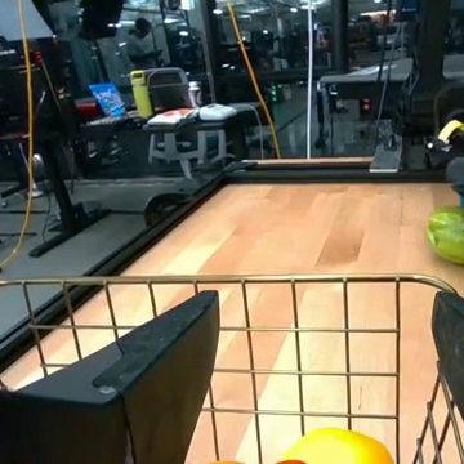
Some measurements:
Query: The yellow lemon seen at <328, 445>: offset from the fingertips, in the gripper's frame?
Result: Right: 0.3 inches, down: 4.8 inches, forward: 2.8 inches.
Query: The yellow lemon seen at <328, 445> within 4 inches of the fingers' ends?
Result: No.
